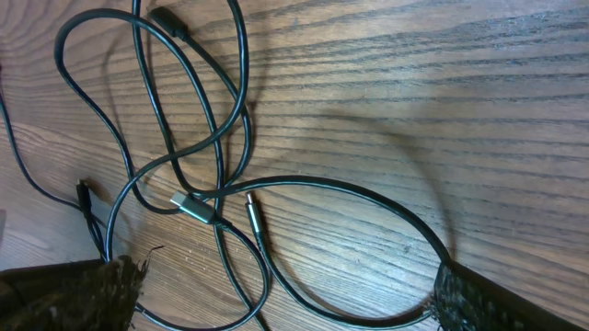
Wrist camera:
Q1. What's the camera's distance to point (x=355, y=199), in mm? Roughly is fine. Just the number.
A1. 181

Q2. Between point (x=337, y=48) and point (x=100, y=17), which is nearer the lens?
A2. point (x=337, y=48)

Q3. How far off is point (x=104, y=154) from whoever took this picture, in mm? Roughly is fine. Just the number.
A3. 276

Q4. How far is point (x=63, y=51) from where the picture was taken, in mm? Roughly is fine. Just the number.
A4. 259

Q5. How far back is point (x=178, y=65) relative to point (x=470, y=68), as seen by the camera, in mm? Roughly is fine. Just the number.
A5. 72

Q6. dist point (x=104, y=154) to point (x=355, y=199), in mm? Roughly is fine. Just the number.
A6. 235

